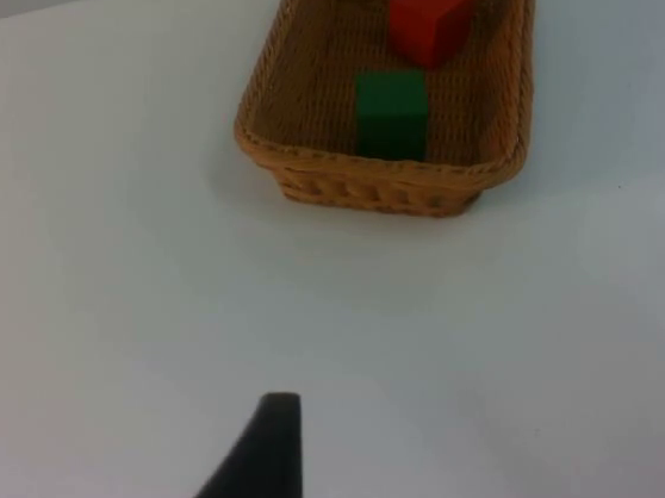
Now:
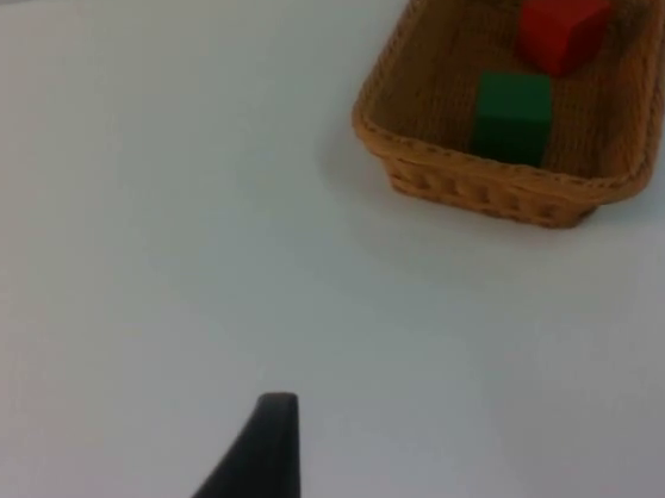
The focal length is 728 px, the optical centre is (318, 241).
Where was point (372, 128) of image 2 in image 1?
[255, 140]
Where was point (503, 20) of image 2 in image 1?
[374, 18]
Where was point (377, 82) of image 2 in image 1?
[255, 93]
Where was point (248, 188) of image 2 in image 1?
[138, 215]
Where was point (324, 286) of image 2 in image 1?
[228, 305]
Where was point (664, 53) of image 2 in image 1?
[526, 36]
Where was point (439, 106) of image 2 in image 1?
[321, 110]
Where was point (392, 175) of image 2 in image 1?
[283, 184]
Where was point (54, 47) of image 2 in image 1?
out of view
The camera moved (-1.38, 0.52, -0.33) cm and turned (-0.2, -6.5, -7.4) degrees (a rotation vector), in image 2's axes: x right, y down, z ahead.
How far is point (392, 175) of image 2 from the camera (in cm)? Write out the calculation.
In image 1: (283, 184)
Lens distortion: small
With the camera's turn undone = (283, 184) rotated by (0.2, 6.5, 7.4) degrees = (373, 183)
Shift in x = 373 - 392 = -19 px
Pixels from centre = 373 - 318 = 55 px
Depth = (focal length * move right - pixels from centre * move ahead) / shift = (728 * (-1.38) - 55 * (-0.33)) / (-19) = (-1004.64 - (-18.15)) / (-19) = -986.49 / (-19) = 51.9 cm
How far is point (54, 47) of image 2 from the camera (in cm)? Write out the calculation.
In image 1: out of view, so can't triangulate
Depth by eye ~ 65.9 cm
